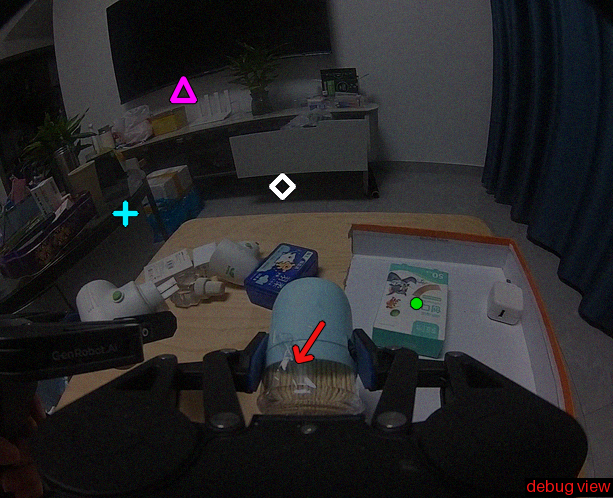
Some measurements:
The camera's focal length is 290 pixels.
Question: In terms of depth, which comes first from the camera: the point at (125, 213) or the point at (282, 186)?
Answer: the point at (125, 213)

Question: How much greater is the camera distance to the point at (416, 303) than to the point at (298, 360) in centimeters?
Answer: approx. 16.2 cm

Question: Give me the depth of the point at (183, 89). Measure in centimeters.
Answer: approx. 133.5 cm

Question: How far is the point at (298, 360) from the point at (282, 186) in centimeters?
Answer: approx. 150.6 cm

